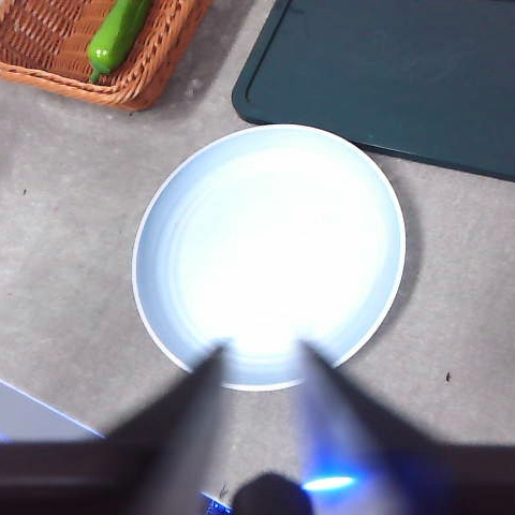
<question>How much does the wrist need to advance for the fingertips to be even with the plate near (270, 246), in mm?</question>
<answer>It's 240mm.</answer>
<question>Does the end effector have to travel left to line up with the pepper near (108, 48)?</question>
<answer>yes</answer>
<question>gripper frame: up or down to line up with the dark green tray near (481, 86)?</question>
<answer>It's up.</answer>
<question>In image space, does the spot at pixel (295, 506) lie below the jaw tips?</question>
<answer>Yes.</answer>
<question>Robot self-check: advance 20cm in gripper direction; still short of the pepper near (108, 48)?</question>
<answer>yes</answer>
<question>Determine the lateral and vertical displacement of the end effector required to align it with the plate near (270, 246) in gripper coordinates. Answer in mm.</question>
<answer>Move the gripper 5mm to the right and 54mm down.</answer>
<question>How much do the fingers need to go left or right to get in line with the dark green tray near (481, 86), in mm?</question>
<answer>Approximately 161mm to the right.</answer>
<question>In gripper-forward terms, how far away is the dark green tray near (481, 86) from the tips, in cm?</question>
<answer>The dark green tray near (481, 86): 27.8cm.</answer>
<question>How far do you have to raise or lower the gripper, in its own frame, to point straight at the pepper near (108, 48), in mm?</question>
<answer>Go 88mm up.</answer>
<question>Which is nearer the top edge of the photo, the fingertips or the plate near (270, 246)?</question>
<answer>The plate near (270, 246) is nearer the top of the photo than the fingertips.</answer>
